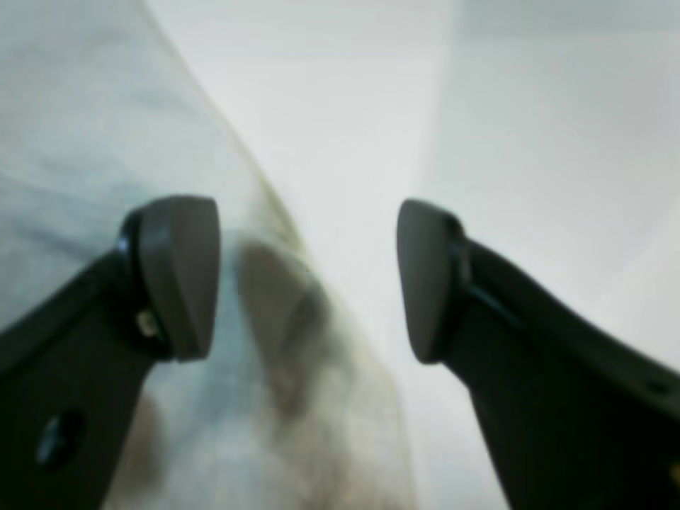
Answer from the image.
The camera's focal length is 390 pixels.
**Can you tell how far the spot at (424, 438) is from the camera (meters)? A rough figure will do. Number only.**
0.16

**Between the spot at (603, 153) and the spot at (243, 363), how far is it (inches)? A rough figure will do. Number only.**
7

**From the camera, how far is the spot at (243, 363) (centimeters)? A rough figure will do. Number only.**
13

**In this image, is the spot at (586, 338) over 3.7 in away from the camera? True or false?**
false

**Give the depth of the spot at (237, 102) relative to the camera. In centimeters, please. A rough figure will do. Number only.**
16

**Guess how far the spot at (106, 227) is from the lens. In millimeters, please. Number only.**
130

